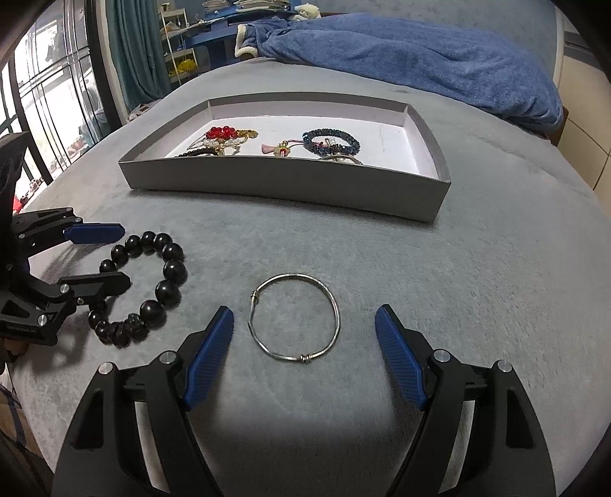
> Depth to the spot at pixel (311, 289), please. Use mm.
125 millimetres.
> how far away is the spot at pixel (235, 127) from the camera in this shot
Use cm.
27.6 centimetres.
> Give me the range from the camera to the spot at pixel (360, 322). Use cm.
11.1 centimetres.
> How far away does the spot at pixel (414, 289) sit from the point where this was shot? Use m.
0.121 metres.
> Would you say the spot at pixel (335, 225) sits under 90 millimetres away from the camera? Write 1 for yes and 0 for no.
0
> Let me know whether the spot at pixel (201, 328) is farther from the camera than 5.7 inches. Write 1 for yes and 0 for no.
0
